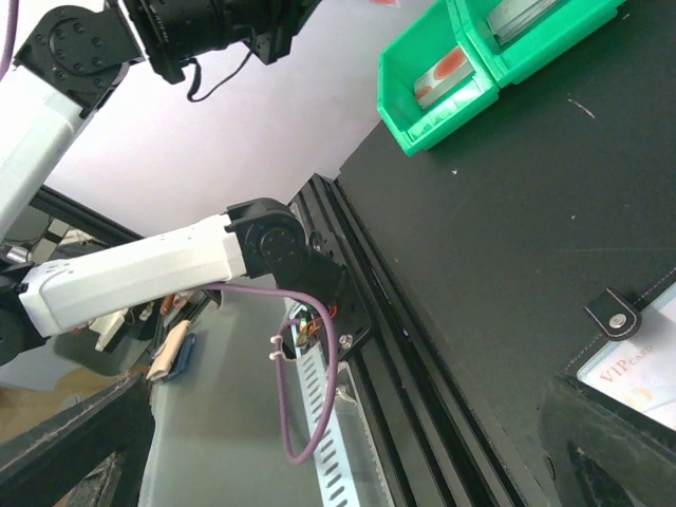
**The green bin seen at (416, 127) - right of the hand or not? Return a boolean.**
true

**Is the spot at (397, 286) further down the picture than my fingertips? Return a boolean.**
False.

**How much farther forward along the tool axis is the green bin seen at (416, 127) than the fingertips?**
Around 41.4 centimeters forward.

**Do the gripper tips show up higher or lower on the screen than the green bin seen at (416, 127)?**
In the shot, the gripper tips appear lower than the green bin seen at (416, 127).

